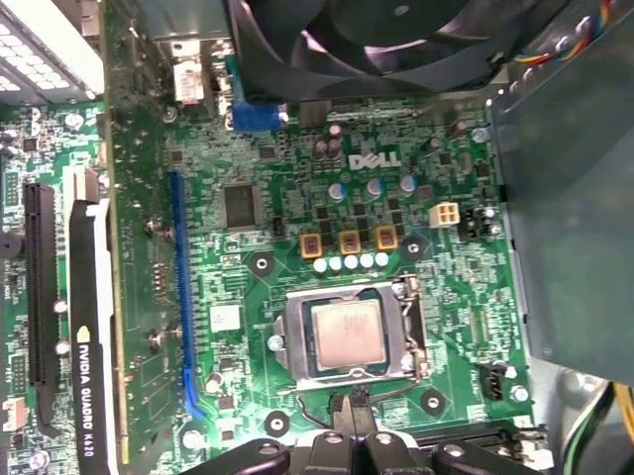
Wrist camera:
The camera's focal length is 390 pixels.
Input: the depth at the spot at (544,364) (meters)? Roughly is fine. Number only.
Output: 0.20
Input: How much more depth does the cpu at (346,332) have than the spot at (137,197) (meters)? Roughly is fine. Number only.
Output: 0.05
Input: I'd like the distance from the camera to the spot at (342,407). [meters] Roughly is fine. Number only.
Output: 0.14
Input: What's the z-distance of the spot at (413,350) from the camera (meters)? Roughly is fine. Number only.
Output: 0.19
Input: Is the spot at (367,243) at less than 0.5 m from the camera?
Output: Yes
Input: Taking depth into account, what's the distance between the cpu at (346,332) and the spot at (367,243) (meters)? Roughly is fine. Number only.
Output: 0.04
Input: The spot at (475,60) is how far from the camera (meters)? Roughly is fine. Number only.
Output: 0.14
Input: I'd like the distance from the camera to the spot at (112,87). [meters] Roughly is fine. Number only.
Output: 0.12
